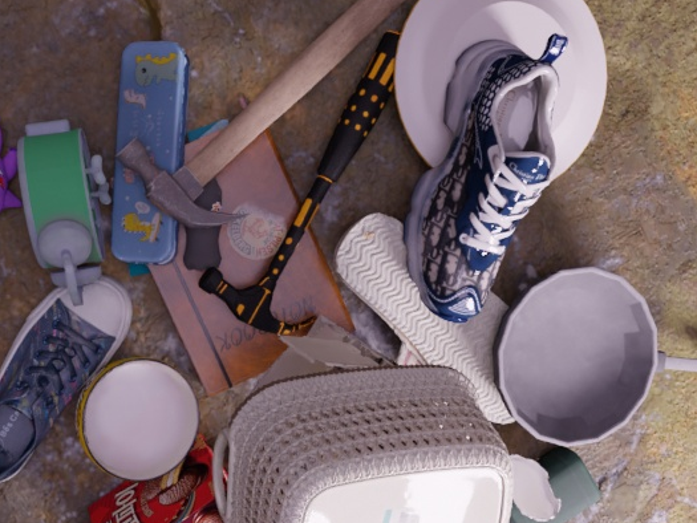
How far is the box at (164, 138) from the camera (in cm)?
114.0
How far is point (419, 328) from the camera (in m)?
1.18
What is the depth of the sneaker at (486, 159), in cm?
111.5
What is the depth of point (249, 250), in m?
1.19
